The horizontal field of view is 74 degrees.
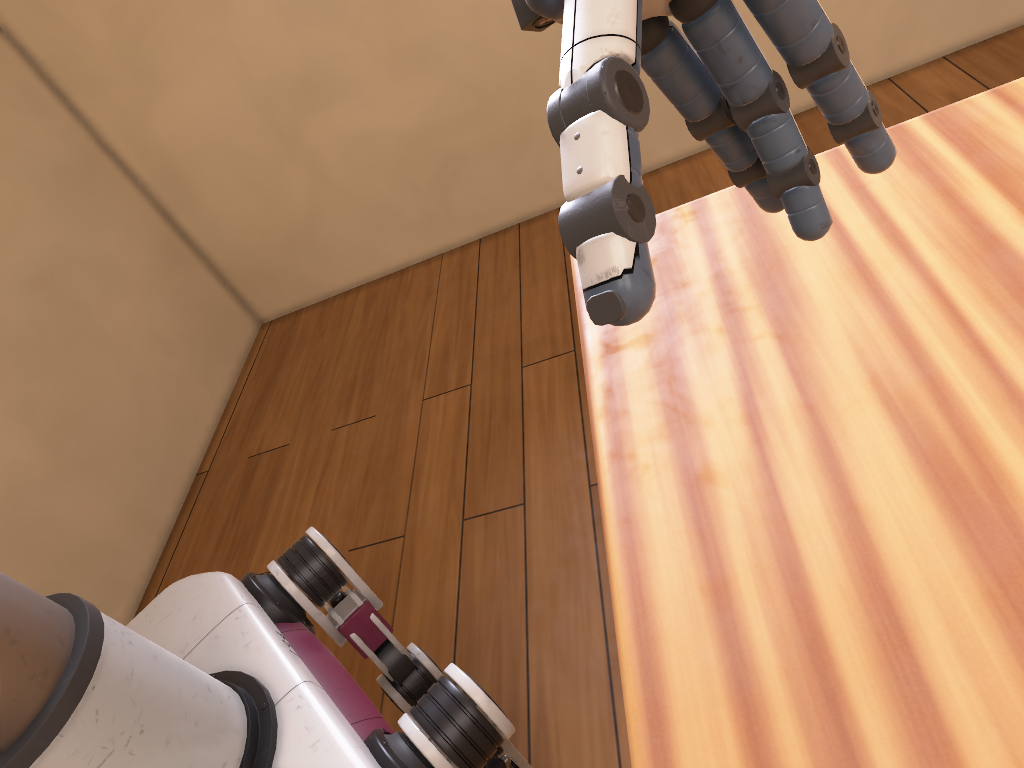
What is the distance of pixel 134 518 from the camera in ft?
6.03

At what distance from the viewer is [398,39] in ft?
6.36

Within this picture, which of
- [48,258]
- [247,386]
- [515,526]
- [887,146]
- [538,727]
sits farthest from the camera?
[247,386]

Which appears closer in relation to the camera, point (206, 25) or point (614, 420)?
point (614, 420)

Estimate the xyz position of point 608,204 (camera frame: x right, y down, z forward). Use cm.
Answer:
(2.5, -4.7, 17.6)

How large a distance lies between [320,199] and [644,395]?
2.00 meters

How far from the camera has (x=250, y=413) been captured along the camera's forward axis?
2.21 metres

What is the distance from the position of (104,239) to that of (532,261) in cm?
129.9

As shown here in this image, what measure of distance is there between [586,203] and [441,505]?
1435 millimetres

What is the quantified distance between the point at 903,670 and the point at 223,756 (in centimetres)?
56.3

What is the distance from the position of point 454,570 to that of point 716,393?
1031 mm

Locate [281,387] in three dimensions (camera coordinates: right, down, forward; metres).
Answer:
(-0.766, 0.012, 2.243)

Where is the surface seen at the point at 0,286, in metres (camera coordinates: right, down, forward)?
(-1.273, -0.243, 1.679)

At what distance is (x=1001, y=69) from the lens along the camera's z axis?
181.7 centimetres

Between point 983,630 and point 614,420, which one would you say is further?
point 614,420

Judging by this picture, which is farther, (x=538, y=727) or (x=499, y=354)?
(x=499, y=354)

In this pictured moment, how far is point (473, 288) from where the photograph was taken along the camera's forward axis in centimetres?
217.0

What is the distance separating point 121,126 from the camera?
2109 mm

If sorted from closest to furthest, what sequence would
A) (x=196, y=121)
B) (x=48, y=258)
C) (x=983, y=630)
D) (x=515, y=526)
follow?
(x=983, y=630), (x=515, y=526), (x=48, y=258), (x=196, y=121)

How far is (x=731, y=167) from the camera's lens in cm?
30.8

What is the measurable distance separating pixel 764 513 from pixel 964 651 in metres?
0.12

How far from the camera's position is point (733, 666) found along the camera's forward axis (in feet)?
1.21

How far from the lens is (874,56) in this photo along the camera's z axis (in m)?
1.97
